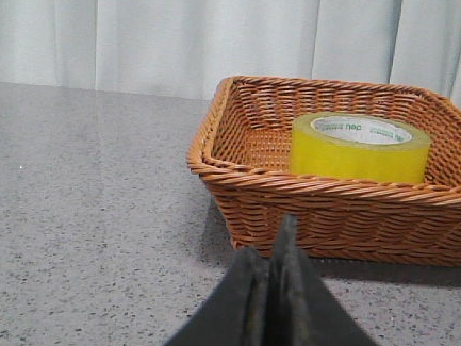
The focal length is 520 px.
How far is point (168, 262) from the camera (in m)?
0.33
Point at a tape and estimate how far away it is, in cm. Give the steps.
Position in the image: (340, 145)
Edges: (292, 141), (427, 152)
Apparent size = √((427 − 292)² + (152 − 141)²) = 135 px
Real size ≈ 10.2 cm
Distance = focal length × real size / apparent size = 520 × 10.2 / 135 = 39.3 cm
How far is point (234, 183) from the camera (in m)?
0.29
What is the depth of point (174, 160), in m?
0.51
